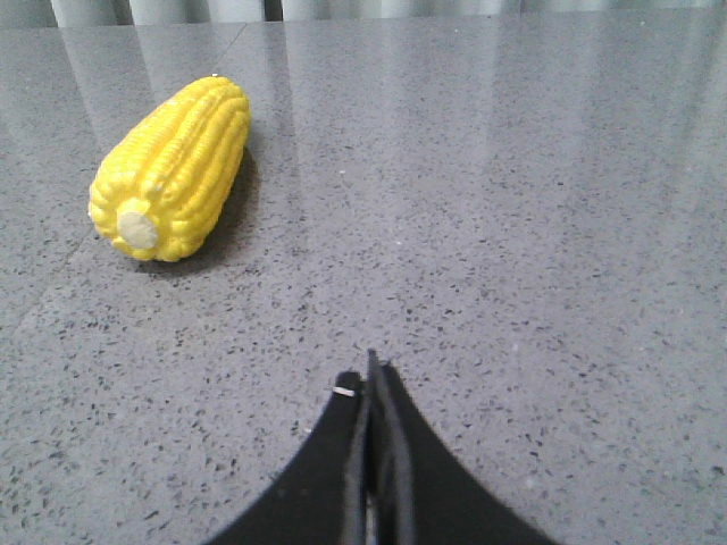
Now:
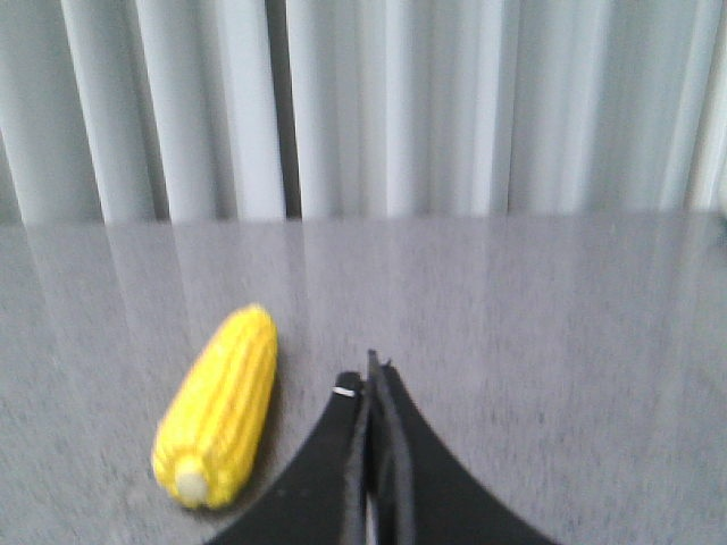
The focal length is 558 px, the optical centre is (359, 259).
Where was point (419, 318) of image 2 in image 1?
[417, 102]
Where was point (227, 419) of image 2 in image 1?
[179, 161]
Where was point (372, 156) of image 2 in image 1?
out of view
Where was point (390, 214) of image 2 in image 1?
[385, 13]
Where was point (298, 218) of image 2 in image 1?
[279, 21]
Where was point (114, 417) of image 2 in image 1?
[58, 189]
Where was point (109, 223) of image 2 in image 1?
[63, 28]
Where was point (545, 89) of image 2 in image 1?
out of view
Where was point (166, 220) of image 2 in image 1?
[128, 25]
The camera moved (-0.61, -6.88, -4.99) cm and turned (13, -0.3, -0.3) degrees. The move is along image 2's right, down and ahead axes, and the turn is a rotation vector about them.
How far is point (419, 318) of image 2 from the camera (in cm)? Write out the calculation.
Match in image 1: (417, 102)
Lens distortion: small
Without the rotation = (417, 102) rotated by (-13, 0.3, 0.3) degrees = (418, 233)
Parallax in y = 233 − 318 = -85 px
Pixels from centre = 233 − 259 = -26 px
Depth = (focal length × move down − pixels from centre × move ahead) / parallax = (558 × (-6.88) − (-26) × (-4.99)) / (-85) = (-3839.04 − 129.74) / (-85) = -3968.78 / (-85) = 46.7 cm
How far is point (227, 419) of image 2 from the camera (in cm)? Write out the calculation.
Match in image 1: (179, 161)
Lens distortion: small
Without the rotation = (179, 161) rotated by (-13, 0.3, 0.3) degrees = (185, 288)
Parallax in y = 288 − 419 = -131 px
Pixels from centre = 288 − 259 = 29 px
Depth = (focal length × move down − pixels from centre × move ahead) / parallax = (558 × (-6.88) − 29 × (-4.99)) / (-131) = (-3839.04 − (-144.71)) / (-131) = -3694.33 / (-131) = 28.2 cm
